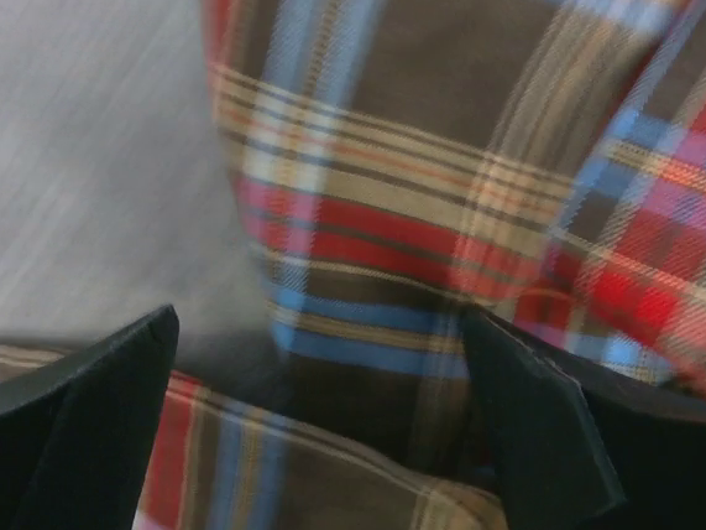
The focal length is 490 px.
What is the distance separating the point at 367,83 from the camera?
13.0cm

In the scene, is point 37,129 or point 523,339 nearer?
point 523,339

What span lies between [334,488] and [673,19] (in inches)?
6.04

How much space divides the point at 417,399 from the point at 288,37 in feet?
0.375

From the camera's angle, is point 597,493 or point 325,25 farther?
point 325,25

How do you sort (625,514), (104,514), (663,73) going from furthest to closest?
(663,73) → (104,514) → (625,514)

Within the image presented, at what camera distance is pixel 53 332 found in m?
0.163

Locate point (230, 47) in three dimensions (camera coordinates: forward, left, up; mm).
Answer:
(129, 33, 59)

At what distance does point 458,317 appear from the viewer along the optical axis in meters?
0.148

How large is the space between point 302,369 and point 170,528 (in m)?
0.071

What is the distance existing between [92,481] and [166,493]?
0.077 metres

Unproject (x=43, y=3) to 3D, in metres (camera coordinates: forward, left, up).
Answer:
(0.128, 0.085, 0.072)

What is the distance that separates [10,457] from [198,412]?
3.43 inches

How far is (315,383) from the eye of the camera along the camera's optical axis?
0.160 m

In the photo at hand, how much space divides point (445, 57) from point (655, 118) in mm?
54

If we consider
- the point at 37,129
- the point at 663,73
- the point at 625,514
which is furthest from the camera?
the point at 37,129

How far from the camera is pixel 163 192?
0.144 metres

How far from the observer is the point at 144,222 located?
0.485ft

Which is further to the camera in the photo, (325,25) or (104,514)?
(325,25)

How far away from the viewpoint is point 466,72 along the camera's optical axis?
12.5cm

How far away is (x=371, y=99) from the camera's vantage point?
5.14 inches

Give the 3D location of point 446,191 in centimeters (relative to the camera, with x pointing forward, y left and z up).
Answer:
(13.4, -2.6, 2.0)

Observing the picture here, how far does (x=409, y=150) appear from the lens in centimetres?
13.1
